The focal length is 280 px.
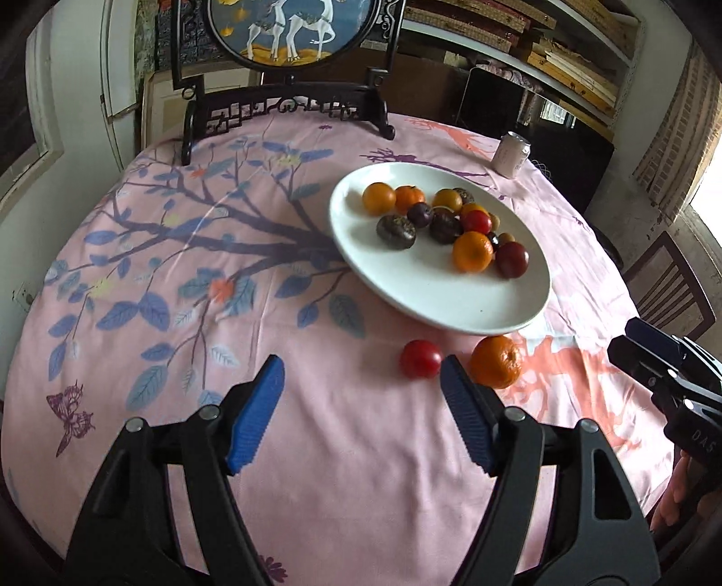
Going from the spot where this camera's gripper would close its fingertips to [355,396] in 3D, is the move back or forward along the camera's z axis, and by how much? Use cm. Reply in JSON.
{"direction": "forward", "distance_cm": 5.5}

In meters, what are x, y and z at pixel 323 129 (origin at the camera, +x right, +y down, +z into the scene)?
(-0.071, -0.295, 0.461)

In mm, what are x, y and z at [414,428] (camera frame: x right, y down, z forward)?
(38, 101, 177)

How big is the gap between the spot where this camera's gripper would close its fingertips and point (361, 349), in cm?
8.0

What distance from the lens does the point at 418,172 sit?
1.131 feet

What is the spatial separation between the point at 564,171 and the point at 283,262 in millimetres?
1920

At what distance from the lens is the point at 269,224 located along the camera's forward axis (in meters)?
0.277

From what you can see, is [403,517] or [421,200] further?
[421,200]

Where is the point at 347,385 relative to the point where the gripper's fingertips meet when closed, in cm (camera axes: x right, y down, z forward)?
(-1.0, 3.6, 5.9)

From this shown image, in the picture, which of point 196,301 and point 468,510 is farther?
point 196,301

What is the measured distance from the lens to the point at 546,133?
167.5 cm

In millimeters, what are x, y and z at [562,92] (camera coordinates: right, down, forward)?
(1027, -992, 864)

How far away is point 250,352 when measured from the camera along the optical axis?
0.623 feet

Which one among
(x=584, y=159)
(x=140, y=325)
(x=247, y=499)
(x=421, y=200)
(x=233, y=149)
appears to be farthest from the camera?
(x=584, y=159)

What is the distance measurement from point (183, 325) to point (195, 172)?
0.852ft

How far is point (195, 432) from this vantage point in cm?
6.1

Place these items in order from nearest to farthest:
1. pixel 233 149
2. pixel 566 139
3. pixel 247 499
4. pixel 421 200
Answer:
pixel 247 499 < pixel 421 200 < pixel 233 149 < pixel 566 139

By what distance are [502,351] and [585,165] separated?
1.752 m

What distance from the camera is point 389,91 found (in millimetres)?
956

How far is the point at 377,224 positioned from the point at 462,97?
1114 millimetres

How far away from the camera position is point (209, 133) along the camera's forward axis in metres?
0.387

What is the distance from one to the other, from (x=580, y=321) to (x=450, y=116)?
1.102 m

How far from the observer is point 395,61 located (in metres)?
0.858

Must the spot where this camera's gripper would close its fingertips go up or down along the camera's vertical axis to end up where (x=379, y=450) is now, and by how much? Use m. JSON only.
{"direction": "down", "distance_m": 0.076}

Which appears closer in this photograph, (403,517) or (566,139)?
(403,517)

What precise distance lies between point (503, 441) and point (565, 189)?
179.6cm

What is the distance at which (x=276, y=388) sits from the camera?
0.353 feet
